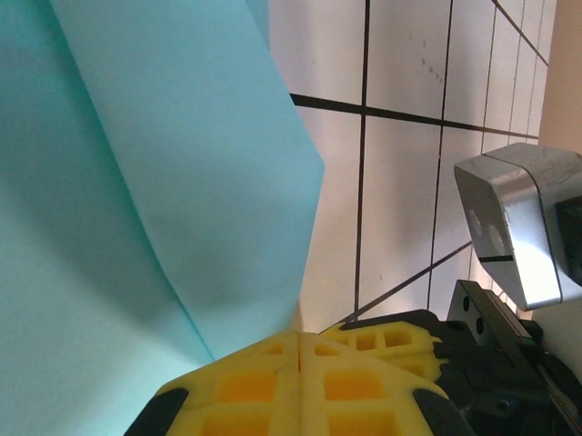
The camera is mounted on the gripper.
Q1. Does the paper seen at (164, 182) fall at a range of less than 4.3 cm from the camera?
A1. no

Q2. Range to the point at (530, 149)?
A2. 10.9 cm.

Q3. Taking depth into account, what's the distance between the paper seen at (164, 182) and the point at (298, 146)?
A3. Around 5.6 cm, point to point.

